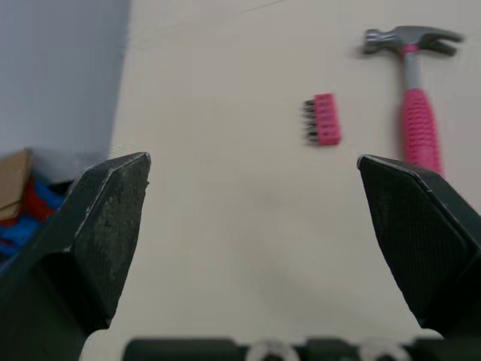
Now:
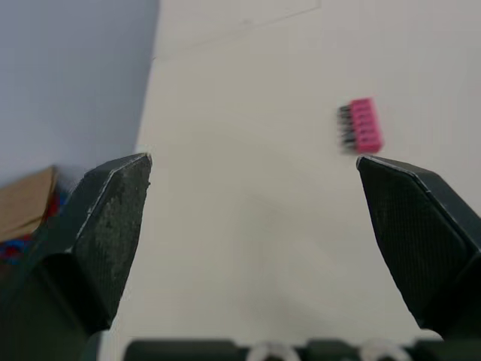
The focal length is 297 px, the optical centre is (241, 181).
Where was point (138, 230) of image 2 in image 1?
on the gripper
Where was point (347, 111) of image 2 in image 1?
[311, 105]
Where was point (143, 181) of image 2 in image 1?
on the gripper
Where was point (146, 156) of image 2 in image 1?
on the gripper
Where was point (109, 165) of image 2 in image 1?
on the gripper
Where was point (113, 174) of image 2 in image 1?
on the gripper
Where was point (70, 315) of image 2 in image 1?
on the gripper
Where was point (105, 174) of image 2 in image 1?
on the gripper
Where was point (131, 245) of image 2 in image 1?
on the gripper
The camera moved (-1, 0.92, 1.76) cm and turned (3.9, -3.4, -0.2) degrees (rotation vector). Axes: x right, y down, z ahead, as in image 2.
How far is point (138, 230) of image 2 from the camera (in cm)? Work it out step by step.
In image 1: it moves with the camera, so can't triangulate
Depth by eye: about 8.7 cm
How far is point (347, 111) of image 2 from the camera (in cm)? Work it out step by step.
In image 1: (311, 105)
Lens distortion: small
With the camera's turn undone = (311, 105) rotated by (-3.9, 3.4, 0.2) degrees = (329, 125)
Parallax in x = 329 - 347 = -18 px
Pixels from centre = 329 - 241 = 88 px
Depth = (focal length * move right - pixels from centre * move ahead) / parallax = (297 * (-1) - 88 * 1.76) / (-18) = (-297 - 154.88) / (-18) = -451.88 / (-18) = 25.1 cm
